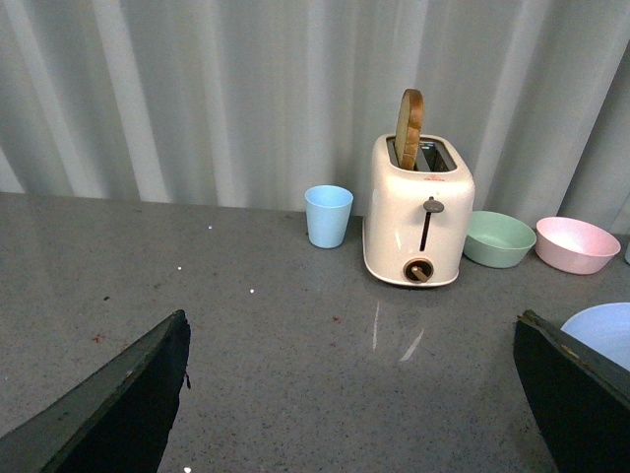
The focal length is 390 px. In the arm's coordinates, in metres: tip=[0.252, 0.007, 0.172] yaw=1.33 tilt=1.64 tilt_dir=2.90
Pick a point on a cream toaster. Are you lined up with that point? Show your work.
Cream toaster: pixel (418, 211)
Where the gripper would land if lowered straight down: below the image
Error right in the image: about 0.124 m
Error up in the image: about 0.375 m
Image right, in the arm's axes = (cos(yaw), sin(yaw)) = (cos(1.33), sin(1.33)) = (0.238, 0.971)
Image up, in the arm's axes = (-sin(yaw), cos(yaw)) = (-0.971, 0.238)
Move = error right * image right + error up * image up = 0.124 * (0.238, 0.971) + 0.375 * (-0.971, 0.238) = (-0.335, 0.210) m
New position = tip + move = (0.252, 0.007) + (-0.335, 0.210) = (-0.083, 0.217) m
Distance to move = sqrt((-0.335)^2 + 0.210^2) = 0.395 m
Lined up (within 0.02 m)? 0.395 >= 0.02, so no
